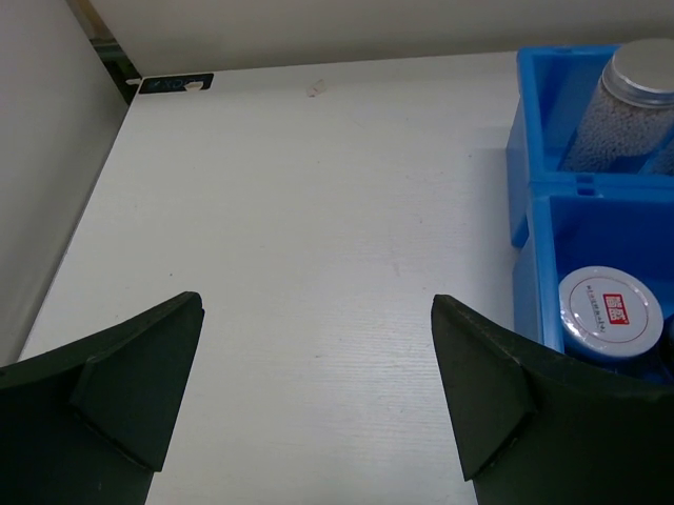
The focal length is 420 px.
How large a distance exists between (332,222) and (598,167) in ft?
0.80

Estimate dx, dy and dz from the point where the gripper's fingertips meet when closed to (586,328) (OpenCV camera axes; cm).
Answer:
(16.4, 2.8, 10.4)

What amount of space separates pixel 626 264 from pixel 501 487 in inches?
13.21

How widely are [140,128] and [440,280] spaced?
439 mm

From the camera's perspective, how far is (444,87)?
510mm

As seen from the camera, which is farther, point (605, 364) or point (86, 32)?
point (86, 32)

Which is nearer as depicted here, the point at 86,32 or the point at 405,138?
the point at 405,138

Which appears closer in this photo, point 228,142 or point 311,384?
point 311,384

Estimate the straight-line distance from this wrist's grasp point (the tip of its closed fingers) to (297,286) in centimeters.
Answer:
25.8

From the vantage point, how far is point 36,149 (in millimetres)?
481

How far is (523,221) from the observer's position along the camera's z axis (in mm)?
357

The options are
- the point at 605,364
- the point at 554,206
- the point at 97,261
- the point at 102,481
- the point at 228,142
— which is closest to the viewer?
the point at 102,481

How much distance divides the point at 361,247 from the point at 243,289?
0.12 m

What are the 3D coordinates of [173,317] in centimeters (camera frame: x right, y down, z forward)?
(-4.7, 1.9, 12.6)

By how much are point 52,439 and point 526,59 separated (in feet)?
1.37

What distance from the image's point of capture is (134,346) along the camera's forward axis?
10.1cm

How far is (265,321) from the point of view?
1.289 feet

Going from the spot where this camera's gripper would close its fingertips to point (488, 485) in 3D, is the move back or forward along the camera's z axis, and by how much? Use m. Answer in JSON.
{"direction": "back", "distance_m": 0.053}

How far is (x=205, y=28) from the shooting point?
0.55 meters

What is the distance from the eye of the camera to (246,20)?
53.4cm

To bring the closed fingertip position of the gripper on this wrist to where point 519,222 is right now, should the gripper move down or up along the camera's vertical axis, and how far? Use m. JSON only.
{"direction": "up", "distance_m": 0.047}

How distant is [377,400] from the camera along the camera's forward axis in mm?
345

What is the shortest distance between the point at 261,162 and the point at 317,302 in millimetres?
196

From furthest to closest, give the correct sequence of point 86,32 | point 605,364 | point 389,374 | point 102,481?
point 86,32
point 389,374
point 605,364
point 102,481

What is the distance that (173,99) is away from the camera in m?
0.57

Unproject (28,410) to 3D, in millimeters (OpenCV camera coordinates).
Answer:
(-49, 25, 67)

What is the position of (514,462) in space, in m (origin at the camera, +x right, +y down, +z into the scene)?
(0.037, 0.042, 0.082)
